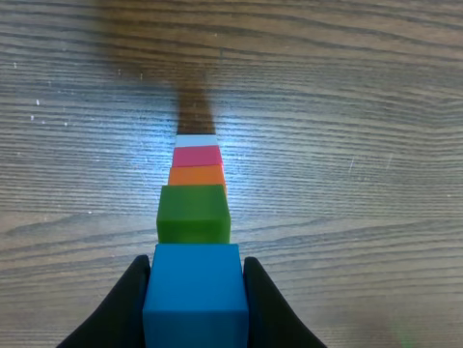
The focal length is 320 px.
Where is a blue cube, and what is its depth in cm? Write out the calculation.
Position in the image: (195, 309)
Edge pixels: (146, 295), (245, 295)
Size in the image = 245 - 146 = 99 px
Actual size ~ 2.4 cm
Depth = focal length * actual size / size in the image = 320 * 2.4 / 99 = 7.8 cm
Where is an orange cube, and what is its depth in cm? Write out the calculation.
Position in the image: (207, 174)
Edge pixels: (169, 171), (224, 179)
Size in the image = sqrt((224 - 169)**2 + (179 - 171)**2) = 56 px
Actual size ~ 2.6 cm
Depth = focal length * actual size / size in the image = 320 * 2.6 / 56 = 14.9 cm
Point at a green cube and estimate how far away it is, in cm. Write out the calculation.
Position in the image: (193, 211)
Edge pixels: (158, 214), (229, 214)
Size in the image = 229 - 158 = 71 px
Actual size ~ 2.4 cm
Depth = focal length * actual size / size in the image = 320 * 2.4 / 71 = 10.8 cm
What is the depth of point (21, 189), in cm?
21.8
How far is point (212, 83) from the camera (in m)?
0.191
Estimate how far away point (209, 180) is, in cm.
13.7
